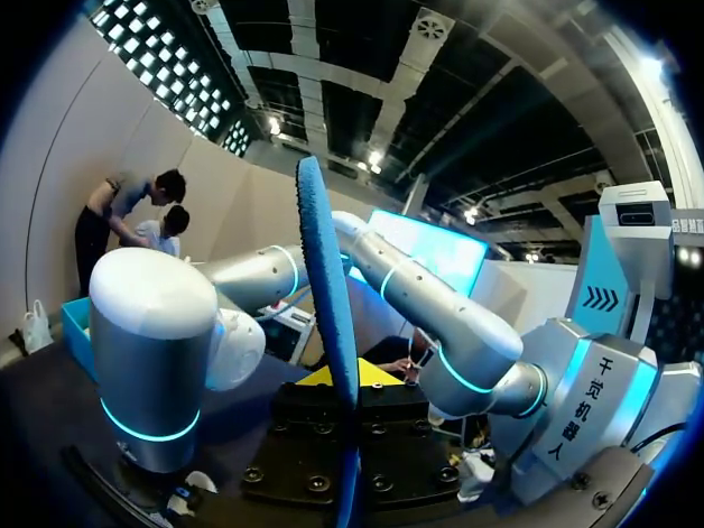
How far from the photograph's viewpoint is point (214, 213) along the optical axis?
2.29 metres

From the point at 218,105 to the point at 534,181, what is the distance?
8.44m

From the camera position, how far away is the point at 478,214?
6912mm

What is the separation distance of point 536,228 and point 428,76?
18.644ft

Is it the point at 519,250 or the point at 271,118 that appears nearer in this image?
the point at 271,118

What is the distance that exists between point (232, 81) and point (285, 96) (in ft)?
5.95

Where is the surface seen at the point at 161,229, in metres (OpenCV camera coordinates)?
(-1.458, -0.276, 1.378)

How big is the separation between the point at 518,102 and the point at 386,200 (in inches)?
201.54

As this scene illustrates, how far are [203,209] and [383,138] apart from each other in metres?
4.86

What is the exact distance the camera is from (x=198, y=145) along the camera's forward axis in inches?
73.41

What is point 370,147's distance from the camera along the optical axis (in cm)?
607.7

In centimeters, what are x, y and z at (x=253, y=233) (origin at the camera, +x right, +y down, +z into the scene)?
(-105.8, -33.0, 239.7)

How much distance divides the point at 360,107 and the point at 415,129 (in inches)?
53.91

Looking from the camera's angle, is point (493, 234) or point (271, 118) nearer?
point (271, 118)

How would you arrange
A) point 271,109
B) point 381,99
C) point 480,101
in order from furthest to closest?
point 271,109
point 381,99
point 480,101

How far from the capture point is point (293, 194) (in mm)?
2400

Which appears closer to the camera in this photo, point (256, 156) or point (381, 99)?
point (381, 99)

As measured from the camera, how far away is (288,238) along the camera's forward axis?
7.805ft

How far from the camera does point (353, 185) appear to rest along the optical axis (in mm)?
7392

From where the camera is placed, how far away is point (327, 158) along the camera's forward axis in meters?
7.22

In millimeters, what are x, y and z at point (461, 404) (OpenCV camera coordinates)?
(169, 216, 292)

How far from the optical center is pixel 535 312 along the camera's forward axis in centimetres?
225.6

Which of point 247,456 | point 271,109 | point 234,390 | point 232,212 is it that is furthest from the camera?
point 271,109
